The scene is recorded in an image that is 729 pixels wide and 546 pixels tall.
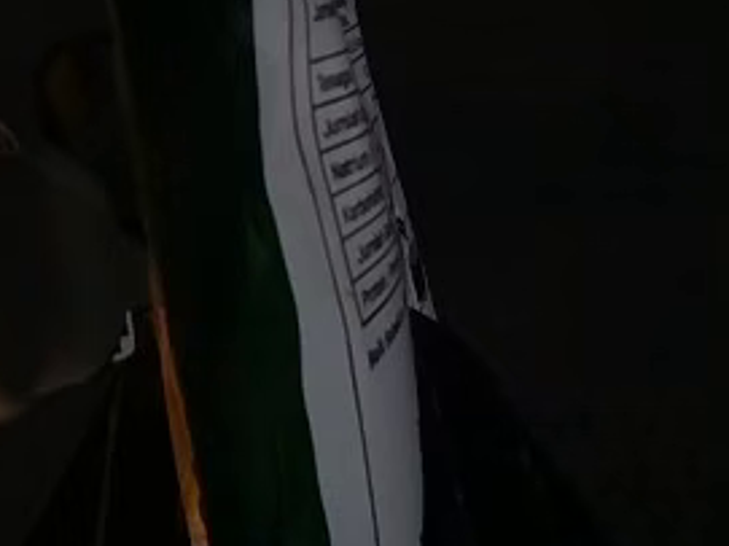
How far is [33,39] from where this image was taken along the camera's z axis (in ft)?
1.835

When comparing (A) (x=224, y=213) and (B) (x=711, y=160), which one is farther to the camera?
(B) (x=711, y=160)

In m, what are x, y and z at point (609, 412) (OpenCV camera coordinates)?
(0.135, 0.077, 0.652)

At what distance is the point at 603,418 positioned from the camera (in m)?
0.652

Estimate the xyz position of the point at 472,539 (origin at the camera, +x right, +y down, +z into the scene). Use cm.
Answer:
(0.7, 1.8, 7.7)

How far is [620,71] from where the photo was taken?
61.2 centimetres

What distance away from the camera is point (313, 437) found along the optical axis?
0.069m

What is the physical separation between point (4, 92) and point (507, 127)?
0.276 metres

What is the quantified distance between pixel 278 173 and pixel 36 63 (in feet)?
1.757

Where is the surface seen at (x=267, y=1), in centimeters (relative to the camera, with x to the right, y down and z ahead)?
(-0.6, -1.8, 7.1)

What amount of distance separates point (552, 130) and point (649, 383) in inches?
6.11

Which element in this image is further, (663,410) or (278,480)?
(663,410)

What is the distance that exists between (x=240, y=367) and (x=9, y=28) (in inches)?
21.20

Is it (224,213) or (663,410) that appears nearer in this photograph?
(224,213)

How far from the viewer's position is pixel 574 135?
0.615 metres

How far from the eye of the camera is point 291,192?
71 millimetres

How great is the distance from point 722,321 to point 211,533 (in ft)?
2.024

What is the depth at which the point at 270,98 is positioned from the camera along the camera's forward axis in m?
0.071

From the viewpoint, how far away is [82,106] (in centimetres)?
57.2

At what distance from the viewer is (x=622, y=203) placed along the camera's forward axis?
628 mm

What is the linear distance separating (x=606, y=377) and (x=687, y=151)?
0.134 meters
